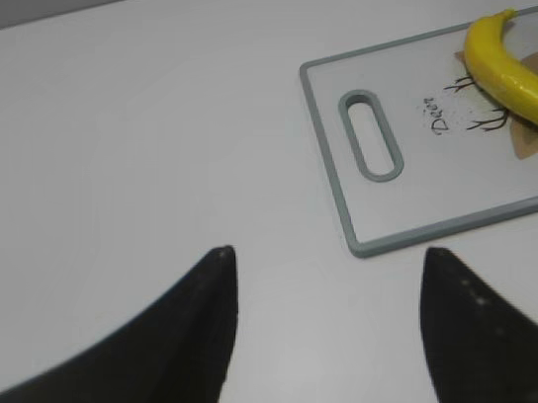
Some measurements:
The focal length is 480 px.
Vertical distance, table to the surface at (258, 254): 0.0 inches
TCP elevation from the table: 9.5 inches
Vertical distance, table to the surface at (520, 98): 1.2 inches
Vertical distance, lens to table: 14.0 inches
